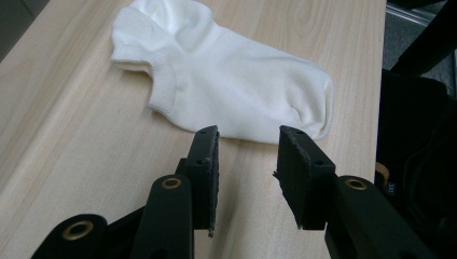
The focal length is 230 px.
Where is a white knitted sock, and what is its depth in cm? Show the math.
Location: (231, 83)
Edges: (114, 24), (322, 135)
Size in pixels = sqrt((322 - 114)^2 + (135 - 24)^2) = 236 px
Real size ≈ 15.0 cm
Depth = focal length * real size / size in pixels = 230 * 15.0 / 236 = 14.6 cm
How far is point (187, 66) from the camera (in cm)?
15.7
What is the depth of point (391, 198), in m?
0.24
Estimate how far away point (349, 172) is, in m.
0.15
